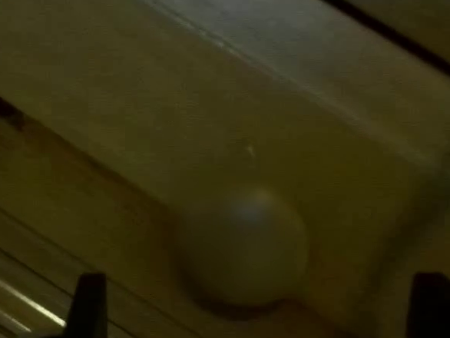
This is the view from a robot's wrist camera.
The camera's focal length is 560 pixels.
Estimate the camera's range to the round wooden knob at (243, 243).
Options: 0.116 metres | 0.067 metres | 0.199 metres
0.199 metres

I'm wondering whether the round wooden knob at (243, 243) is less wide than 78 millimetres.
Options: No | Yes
Yes

